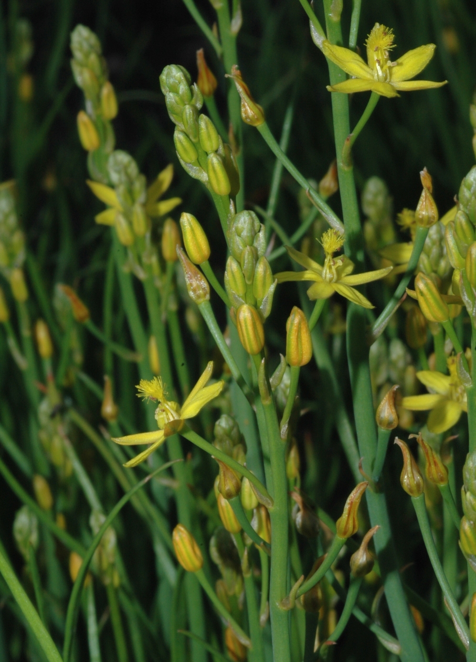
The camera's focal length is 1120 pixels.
Q: So how long's the flower petal @ [347, 60] (millimeters)? Leave out the unit.
A: 11
Q: how wide the seed pod @ [410, 472] is (millimeters)? Leave out the unit.
A: 3
Q: How far is the yellow flower @ [380, 65] from where the picture was taken (millimeters)? Leave out the unit.
A: 209
Q: I'm curious how wide the flower petal @ [347, 60] is. Report lengths in millimeters. Leave out the unit.
A: 4
Q: Can u tell how long the cluster of green buds @ [197, 134] is
Report lengths in millimeters. Leave out the unit.
A: 24
Q: Measure longest side of the seed pod @ [410, 472]. Report lengths in millimeters. Leave out the unit.
A: 11
